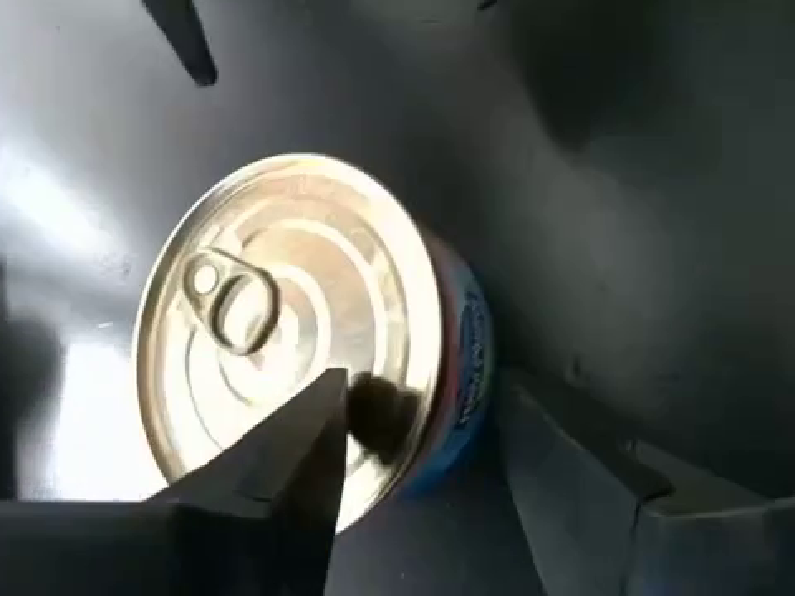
The tin seen at column 303, row 333: lateral and vertical shift needed to align the TCP?
Answer: left 26mm, up 12mm
distance from camera to the tin seen at column 303, row 333?
Answer: 109mm
